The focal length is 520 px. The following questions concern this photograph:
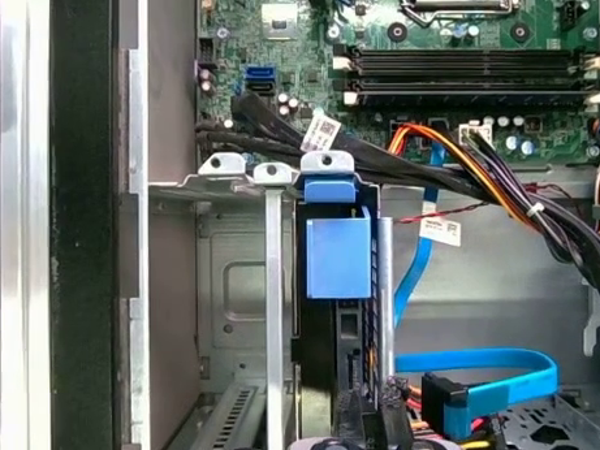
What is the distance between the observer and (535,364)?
187mm

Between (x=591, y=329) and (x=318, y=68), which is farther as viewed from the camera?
(x=318, y=68)

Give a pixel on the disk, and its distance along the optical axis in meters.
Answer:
[336, 271], 0.168 meters

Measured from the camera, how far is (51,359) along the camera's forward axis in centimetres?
15.6

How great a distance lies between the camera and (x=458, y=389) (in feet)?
0.467

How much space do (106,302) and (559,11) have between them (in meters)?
0.299

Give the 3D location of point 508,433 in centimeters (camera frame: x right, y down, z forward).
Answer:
(11.3, 11.4, 27.5)

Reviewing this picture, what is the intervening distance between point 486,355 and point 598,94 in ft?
0.561

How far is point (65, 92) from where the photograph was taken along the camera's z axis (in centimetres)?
15.4

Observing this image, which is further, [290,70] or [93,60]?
[290,70]

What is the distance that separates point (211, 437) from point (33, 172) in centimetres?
20.5

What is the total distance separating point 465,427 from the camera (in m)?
0.140

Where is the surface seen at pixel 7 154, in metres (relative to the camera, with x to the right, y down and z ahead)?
(-0.184, -0.045, 0.336)

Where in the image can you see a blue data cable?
[482, 358]

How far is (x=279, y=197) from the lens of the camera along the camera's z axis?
0.171m

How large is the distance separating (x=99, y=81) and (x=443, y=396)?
13.4cm

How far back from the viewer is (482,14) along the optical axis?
30.0cm

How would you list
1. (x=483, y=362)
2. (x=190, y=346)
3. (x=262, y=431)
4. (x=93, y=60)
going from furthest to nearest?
(x=190, y=346), (x=262, y=431), (x=483, y=362), (x=93, y=60)

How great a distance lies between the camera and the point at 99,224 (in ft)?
0.508
